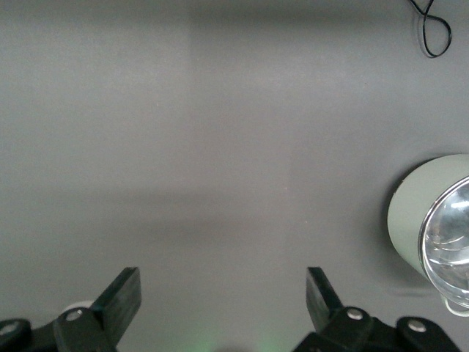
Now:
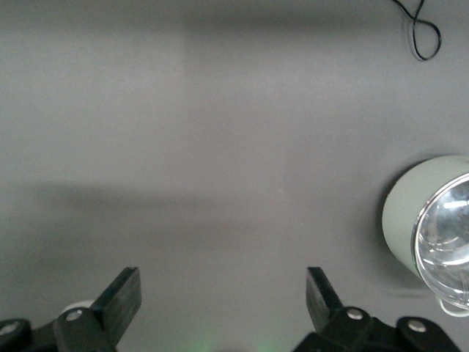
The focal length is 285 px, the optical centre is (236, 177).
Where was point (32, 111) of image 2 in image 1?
[33, 104]
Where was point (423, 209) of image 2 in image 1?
[431, 208]
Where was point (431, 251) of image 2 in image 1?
[435, 249]
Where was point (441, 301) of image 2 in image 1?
[447, 300]
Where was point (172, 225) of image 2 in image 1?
[175, 222]
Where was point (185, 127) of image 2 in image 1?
[189, 123]
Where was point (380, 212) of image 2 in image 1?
[386, 211]
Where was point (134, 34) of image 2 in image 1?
[138, 26]
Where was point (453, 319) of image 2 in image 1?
[458, 319]
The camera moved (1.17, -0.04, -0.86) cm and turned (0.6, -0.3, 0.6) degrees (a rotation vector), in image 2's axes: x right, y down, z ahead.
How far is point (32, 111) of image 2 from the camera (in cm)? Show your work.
Match in image 1: (33, 104)
Lens distortion: small
With the camera's turn undone = (33, 104) rotated by (-0.6, 0.3, -0.6) degrees = (35, 110)
Parallax in x = 35 - 32 = 3 px, too small to triangulate
Depth by eye ≈ 58.7 cm
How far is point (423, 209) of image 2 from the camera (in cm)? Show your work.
Match in image 1: (431, 208)
Lens distortion: small
With the camera's turn undone = (431, 208) rotated by (-0.6, 0.3, -0.6) degrees = (434, 209)
Parallax in x = 434 - 423 = 11 px
Pixels from centre = 434 - 236 = 198 px
Depth = (focal length × move right - pixels from centre × move ahead) / parallax = (285 × 1.17 - 198 × (-0.86)) / 11 = (333.45 - (-170.28)) / 11 = 503.73 / 11 = 45.8 cm
